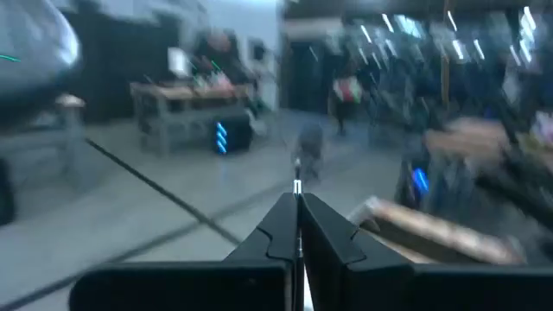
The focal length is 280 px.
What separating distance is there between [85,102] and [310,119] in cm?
342.7

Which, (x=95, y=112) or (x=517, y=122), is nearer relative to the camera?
(x=517, y=122)

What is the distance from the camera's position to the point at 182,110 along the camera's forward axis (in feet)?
10.730

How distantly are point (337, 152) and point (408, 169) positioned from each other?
1618mm

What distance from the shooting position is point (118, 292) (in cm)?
3.5

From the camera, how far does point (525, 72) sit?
3236 mm

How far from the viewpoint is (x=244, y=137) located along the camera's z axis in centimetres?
352.2

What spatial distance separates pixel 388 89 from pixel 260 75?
74.97 inches

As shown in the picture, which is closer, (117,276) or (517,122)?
(117,276)

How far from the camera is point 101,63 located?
12.498 ft

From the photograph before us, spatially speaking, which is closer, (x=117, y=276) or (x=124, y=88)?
(x=117, y=276)

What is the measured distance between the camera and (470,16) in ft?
11.402

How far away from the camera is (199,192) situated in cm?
254.4

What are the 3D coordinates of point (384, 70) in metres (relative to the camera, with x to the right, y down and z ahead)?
(1.572, -1.306, 4.144)

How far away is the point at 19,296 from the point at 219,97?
2621 millimetres

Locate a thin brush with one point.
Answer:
(297, 192)

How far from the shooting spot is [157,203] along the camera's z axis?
7.567 ft

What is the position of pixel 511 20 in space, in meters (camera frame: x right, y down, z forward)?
(2.756, -1.628, 3.271)
